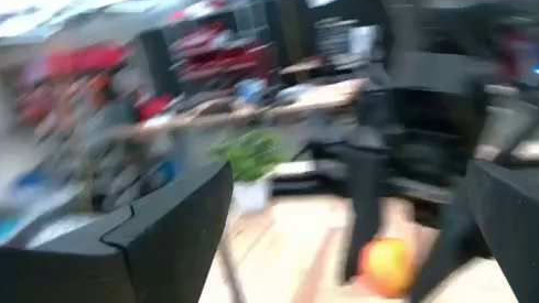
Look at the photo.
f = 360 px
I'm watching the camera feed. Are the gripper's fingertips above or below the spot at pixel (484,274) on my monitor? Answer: above
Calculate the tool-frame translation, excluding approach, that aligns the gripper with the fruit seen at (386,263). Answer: 24mm right, 77mm down
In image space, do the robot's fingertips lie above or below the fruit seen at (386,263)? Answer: above
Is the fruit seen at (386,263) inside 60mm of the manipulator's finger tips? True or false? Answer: false
